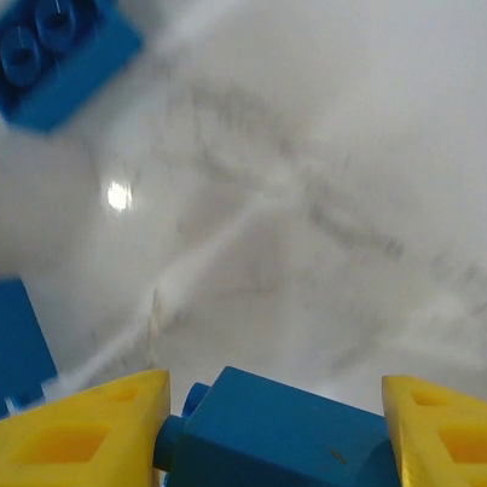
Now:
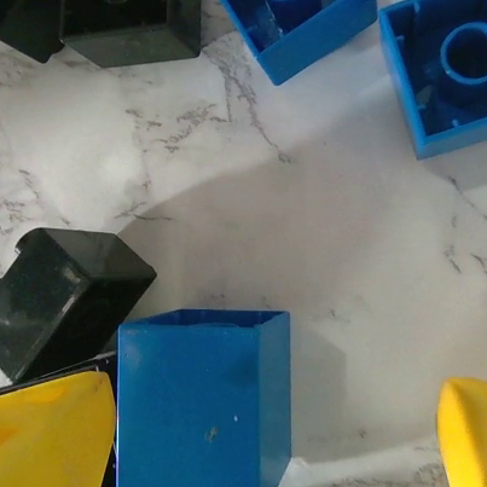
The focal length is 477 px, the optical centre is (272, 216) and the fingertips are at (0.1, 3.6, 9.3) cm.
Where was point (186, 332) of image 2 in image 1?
out of view
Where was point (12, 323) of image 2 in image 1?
out of view
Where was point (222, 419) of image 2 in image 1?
out of view
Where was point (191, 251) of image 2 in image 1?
out of view
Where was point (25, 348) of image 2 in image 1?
out of view
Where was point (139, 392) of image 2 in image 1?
out of view
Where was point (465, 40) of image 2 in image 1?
[10, 49]
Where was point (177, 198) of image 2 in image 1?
out of view
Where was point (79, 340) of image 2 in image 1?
out of view
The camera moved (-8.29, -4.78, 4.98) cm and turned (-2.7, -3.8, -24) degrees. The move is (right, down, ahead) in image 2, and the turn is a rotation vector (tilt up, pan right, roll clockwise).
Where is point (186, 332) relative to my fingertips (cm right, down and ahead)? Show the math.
Match in image 1: out of view, so can't triangulate
Depth by eye ~ 9.8 cm
Right of the camera = (x - centre x) * depth / focal length = (186 - 272) * 9.8 / 477 = -1.8 cm
Down from the camera = (y - centre y) * depth / focal length = (332 - 216) * 9.8 / 477 = 2.4 cm
From the fingertips = (right, down, depth) - fingertips = (-1.8, 2.4, 9.8) - (0.1, 3.6, 9.3) = (-1.9, -1.2, 0.5) cm
Is that point where the fingertips would close? maybe
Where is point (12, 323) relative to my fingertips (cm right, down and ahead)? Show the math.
Match in image 1: out of view, so can't triangulate
Depth by eye ~ 10.8 cm
Right of the camera = (x - centre x) * depth / focal length = (12 - 272) * 10.8 / 477 = -5.9 cm
Down from the camera = (y - centre y) * depth / focal length = (323 - 216) * 10.8 / 477 = 2.4 cm
From the fingertips = (right, down, depth) - fingertips = (-5.9, 2.4, 10.8) - (0.1, 3.6, 9.3) = (-6.0, -1.2, 1.5) cm
Is that point where the fingertips would close? no
